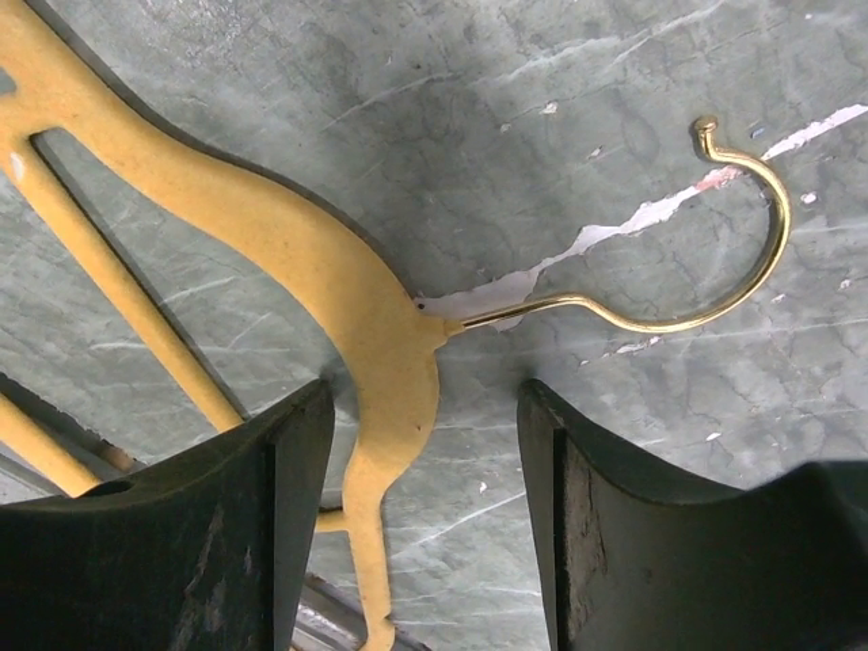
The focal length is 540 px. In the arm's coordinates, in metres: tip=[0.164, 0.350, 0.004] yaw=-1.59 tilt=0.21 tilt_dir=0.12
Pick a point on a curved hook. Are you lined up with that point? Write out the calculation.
Curved hook: at (703, 125)
Where the gripper would land: (433, 381)
Error right in the image ≈ 0.054 m
Error up in the image ≈ 0.072 m
Image right, in the arm's axes = (cos(yaw), sin(yaw)) = (cos(-1.59), sin(-1.59)) = (-0.019, -1.000)
Image up, in the arm's axes = (-sin(yaw), cos(yaw)) = (1.000, -0.019)
Move = error right · image right + error up · image up = 0.054 · (-0.019, -1.000) + 0.072 · (1.000, -0.019) = (0.071, -0.055) m
Target = tip + move = (0.164, 0.350) + (0.071, -0.055) = (0.235, 0.295) m
Length of the move = √(0.071² + (-0.055)²) = 0.090 m
Lined up (within 0.02 m)? 0.090 ≥ 0.02, so no
